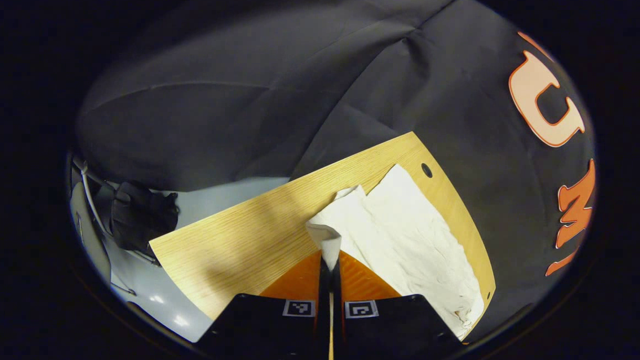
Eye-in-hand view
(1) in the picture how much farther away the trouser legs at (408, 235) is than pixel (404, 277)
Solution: Roughly 6 centimetres farther from the camera.
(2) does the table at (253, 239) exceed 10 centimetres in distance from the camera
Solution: yep
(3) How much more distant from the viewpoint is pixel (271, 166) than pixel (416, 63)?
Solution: by 49 centimetres
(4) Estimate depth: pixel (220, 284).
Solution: It's roughly 15 centimetres from the lens.
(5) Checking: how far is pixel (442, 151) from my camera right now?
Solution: I'd estimate 53 centimetres.
